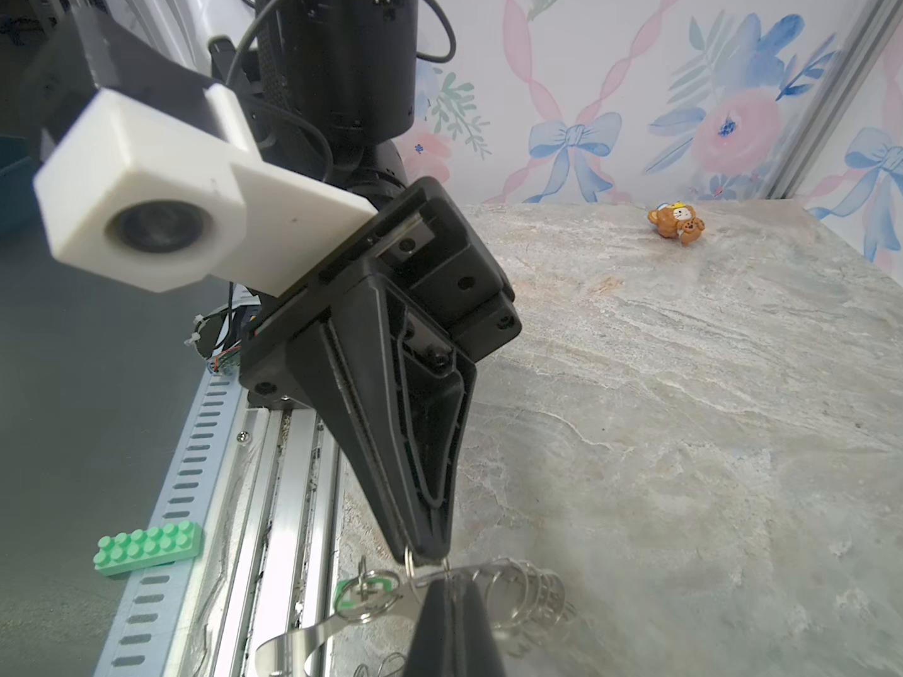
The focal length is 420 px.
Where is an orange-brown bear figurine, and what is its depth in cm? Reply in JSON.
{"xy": [675, 219], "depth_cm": 58.7}
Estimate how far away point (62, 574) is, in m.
0.289
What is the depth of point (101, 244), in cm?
9.5
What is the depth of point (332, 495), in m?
0.335
